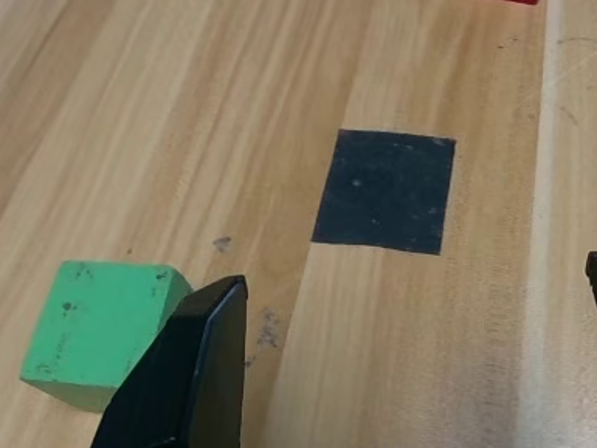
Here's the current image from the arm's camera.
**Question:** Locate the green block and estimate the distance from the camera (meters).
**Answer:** (107,327), 0.190 m

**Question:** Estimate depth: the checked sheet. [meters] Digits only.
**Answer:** Can't see any checked sheet

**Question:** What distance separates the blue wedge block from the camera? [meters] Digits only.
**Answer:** Can't see any blue wedge block

